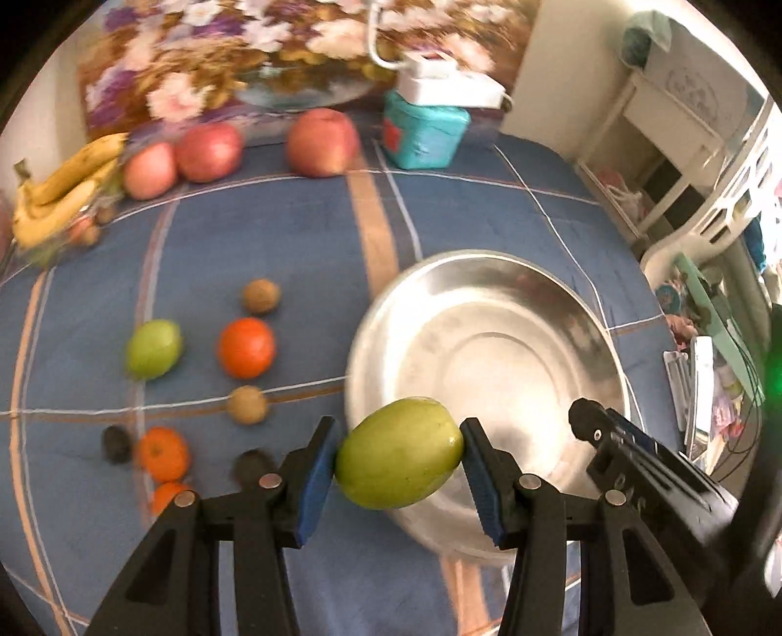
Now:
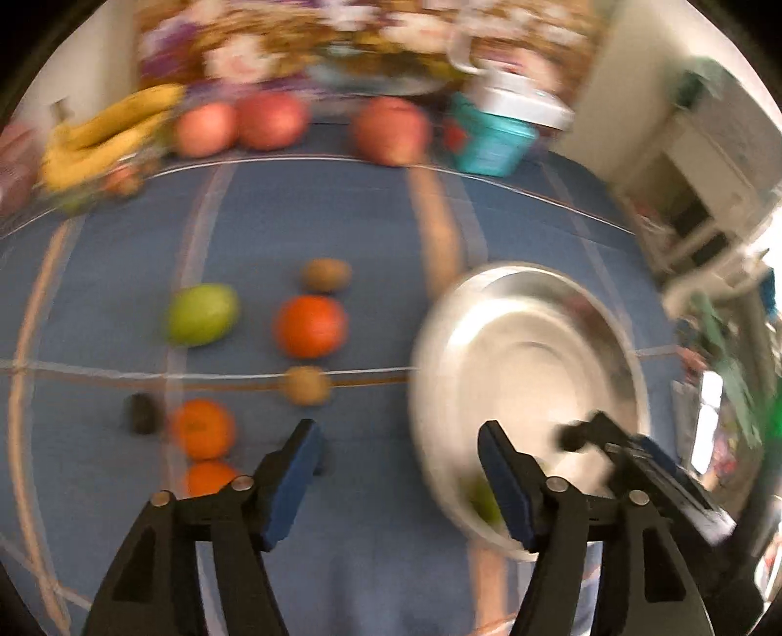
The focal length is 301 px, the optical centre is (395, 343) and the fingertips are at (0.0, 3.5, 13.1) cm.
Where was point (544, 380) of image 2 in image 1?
[508, 370]
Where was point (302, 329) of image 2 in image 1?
[241, 352]
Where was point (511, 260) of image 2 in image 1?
[457, 249]
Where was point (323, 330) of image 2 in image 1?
[261, 350]
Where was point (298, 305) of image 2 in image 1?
[236, 328]
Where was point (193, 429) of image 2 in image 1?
[154, 455]
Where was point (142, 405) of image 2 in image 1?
[117, 437]
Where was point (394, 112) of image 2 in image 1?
[323, 123]
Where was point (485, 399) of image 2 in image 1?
[438, 398]
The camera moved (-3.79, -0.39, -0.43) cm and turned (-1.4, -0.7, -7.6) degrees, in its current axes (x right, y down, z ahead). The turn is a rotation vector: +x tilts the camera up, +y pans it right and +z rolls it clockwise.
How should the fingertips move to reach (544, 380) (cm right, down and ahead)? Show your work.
In image 1: (508, 370)
Lens distortion: too large to triangulate
Depth ≈ 22.4 cm
Right of the camera ≈ 12.2 cm
Down from the camera ≈ 3.0 cm
From the fingertips = (right, down, depth) - fingertips = (12.2, 3.0, 22.4) - (0.0, 3.5, 13.1) = (12.2, -0.5, 9.3) cm
Would closing now pinch that exact spot? no
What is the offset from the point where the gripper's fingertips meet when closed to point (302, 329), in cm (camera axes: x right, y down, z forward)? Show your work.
In image 1: (241, 352)
Lens distortion: too large to triangulate
Depth ≈ 16.3 cm
Right of the camera ≈ -5.2 cm
Down from the camera ≈ -0.7 cm
From the fingertips = (right, down, depth) - fingertips = (-5.2, -0.7, 16.3) - (0.0, 3.5, 13.1) = (-5.2, -4.2, 3.2) cm
Would closing now pinch that exact spot? no
